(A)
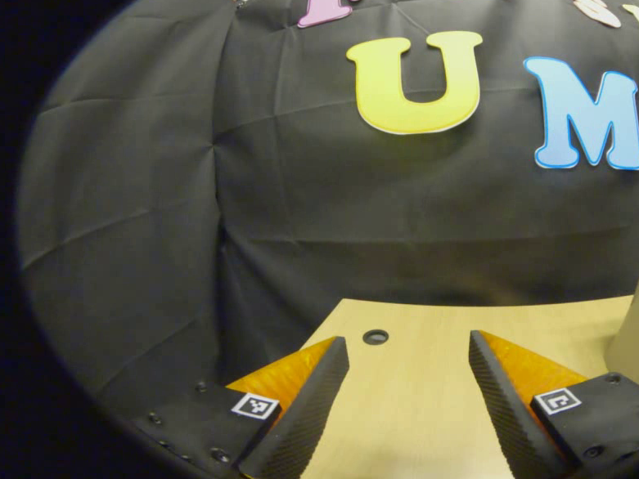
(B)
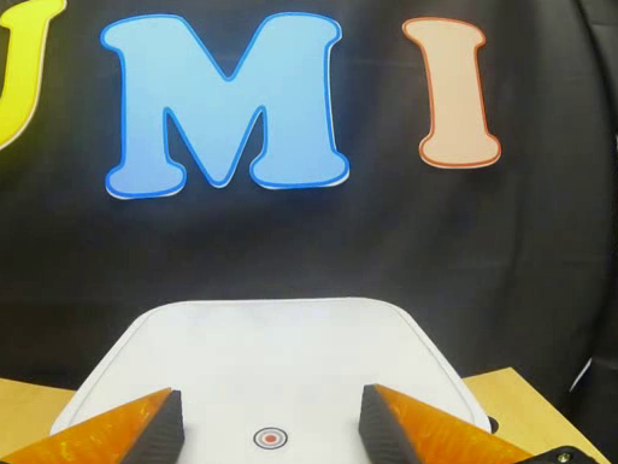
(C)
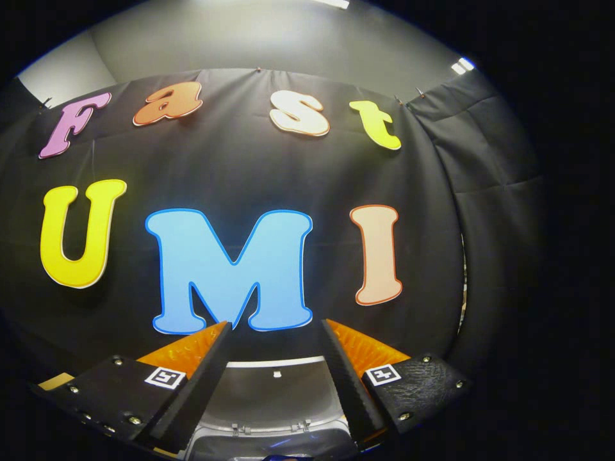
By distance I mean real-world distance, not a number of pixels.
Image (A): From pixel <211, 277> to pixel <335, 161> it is 0.63 meters.
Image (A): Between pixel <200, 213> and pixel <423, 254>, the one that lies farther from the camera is pixel <200, 213>.
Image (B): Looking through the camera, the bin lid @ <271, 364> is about 0.20 meters away.
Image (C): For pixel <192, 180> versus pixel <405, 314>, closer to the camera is pixel <192, 180>.
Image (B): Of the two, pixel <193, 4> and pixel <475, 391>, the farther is pixel <475, 391>.
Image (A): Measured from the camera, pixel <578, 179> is 0.37 meters away.
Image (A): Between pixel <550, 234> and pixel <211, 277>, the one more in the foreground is pixel <550, 234>.
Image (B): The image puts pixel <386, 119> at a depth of 0.55 meters.
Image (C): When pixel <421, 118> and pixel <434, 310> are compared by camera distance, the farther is pixel <421, 118>.
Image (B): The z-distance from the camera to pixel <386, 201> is 0.57 meters.
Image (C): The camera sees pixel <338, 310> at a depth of 0.45 meters.
